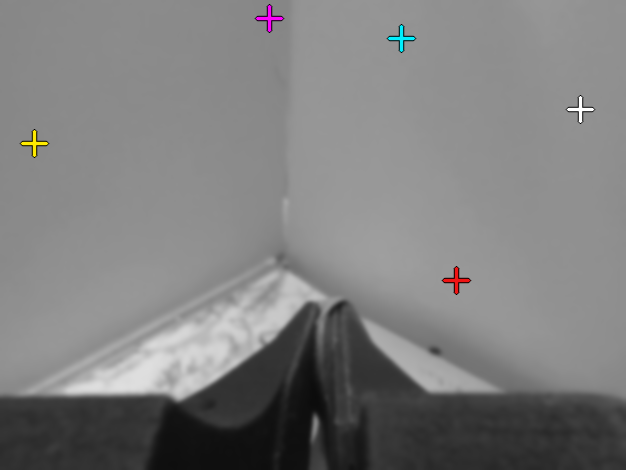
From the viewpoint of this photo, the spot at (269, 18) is 83 centimetres away.
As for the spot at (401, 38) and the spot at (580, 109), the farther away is the spot at (401, 38).
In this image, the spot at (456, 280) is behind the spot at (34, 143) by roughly 16 centimetres.
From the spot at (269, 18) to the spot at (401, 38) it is 24 centimetres.
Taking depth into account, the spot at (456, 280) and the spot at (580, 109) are 34 centimetres apart.
